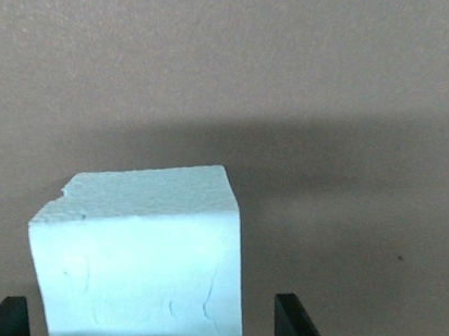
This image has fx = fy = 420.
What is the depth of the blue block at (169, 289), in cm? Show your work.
Real size ≈ 5.3 cm
Endpoints: (42, 295), (240, 286)
Size in the image = √((240 − 42)² + (295 − 286)²) = 198 px
Depth = focal length × real size ÷ size in the image = 420 × 5.3 ÷ 198 = 11.2 cm
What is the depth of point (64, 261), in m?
0.111
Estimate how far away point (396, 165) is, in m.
0.161
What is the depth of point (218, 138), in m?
0.160
